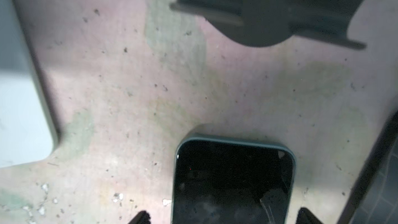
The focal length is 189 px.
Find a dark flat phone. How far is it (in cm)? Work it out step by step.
Pixel: (232, 197)
Opposite edges: (172, 201), (287, 211)
Apparent size = √((287 - 172)² + (211 - 201)²) = 115 px
Actual size ≈ 7.3 cm
Depth = focal length · actual size / apparent size = 189 · 7.3 / 115 = 12.0 cm
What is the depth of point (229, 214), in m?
0.120
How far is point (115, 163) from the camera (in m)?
0.119
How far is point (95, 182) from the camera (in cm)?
12.1
